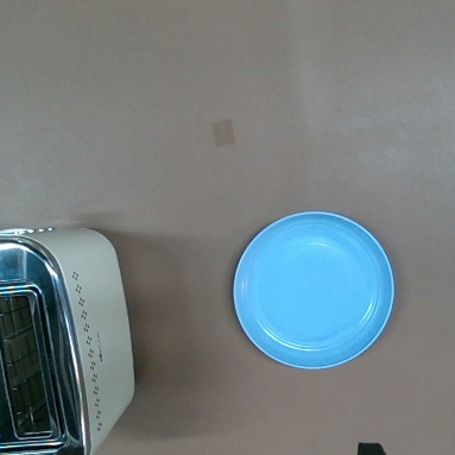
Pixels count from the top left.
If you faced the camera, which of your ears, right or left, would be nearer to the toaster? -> right
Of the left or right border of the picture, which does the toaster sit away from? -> right
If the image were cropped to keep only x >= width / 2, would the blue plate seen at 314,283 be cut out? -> no
